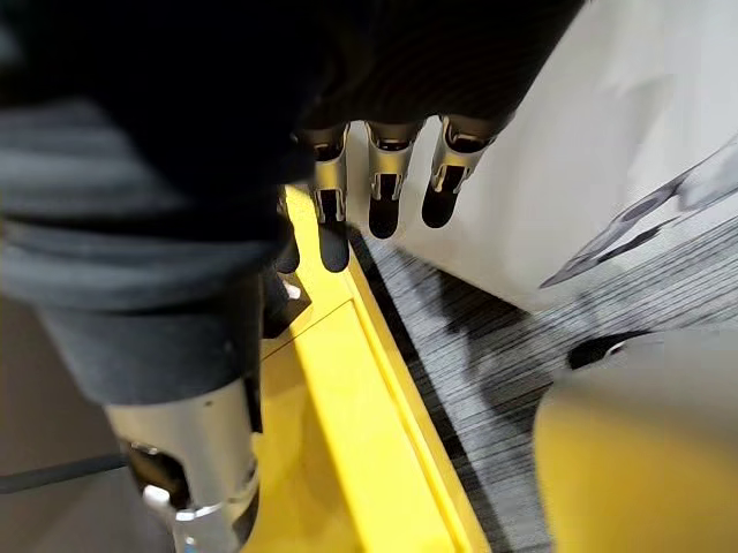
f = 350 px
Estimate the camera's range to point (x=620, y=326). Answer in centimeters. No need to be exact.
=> 47 cm.
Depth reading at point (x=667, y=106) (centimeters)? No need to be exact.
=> 15 cm.
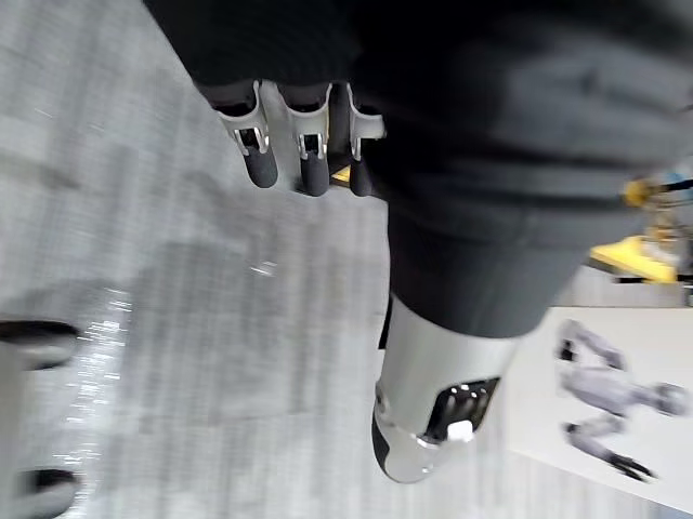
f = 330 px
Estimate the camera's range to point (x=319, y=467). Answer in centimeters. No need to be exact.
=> 69 cm.
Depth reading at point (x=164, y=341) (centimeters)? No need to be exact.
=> 57 cm.
